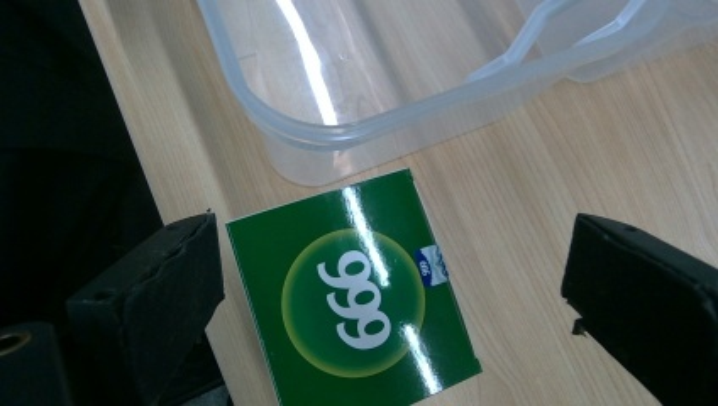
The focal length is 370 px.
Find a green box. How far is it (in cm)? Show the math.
Location: (364, 342)
Edge pixels: (259, 331), (446, 274)
Size in the image = √((446 - 259)² + (331 - 274)²) = 195 px
Physical size ≈ 7.3 cm
Distance from the camera = focal length × physical size / size in the image = 370 × 7.3 / 195 = 13.9 cm
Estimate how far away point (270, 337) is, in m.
0.13
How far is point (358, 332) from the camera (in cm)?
13.6
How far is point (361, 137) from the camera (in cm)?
12.5
